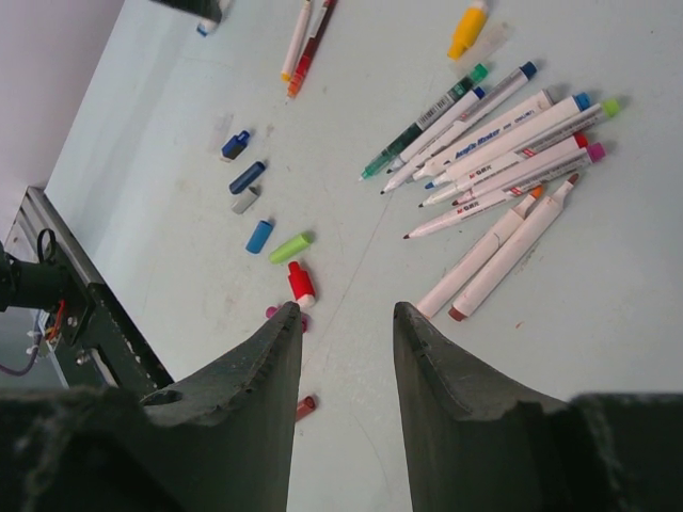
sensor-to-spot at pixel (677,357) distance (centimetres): 22.1
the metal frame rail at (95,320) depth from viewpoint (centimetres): 58.6
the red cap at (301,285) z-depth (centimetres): 36.9
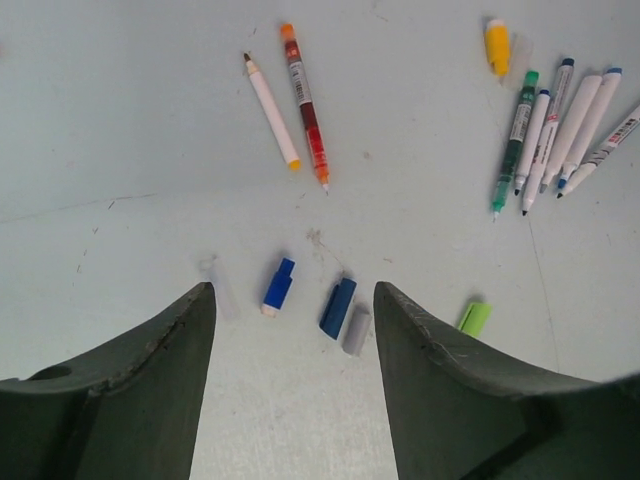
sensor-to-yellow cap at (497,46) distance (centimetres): 33.2
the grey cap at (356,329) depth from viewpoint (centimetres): 30.0
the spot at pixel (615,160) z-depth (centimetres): 35.9
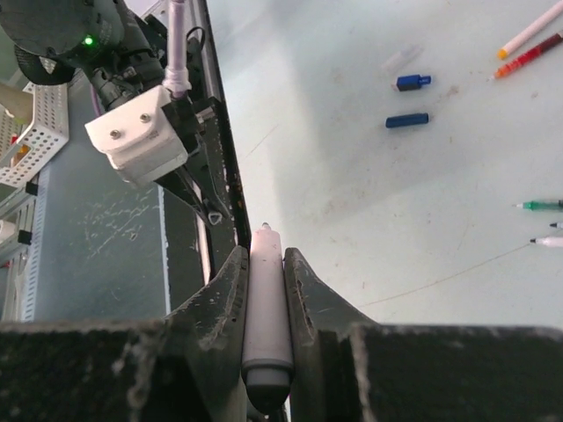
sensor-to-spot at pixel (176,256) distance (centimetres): 51.7
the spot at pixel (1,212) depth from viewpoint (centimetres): 85.6
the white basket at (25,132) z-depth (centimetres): 75.2
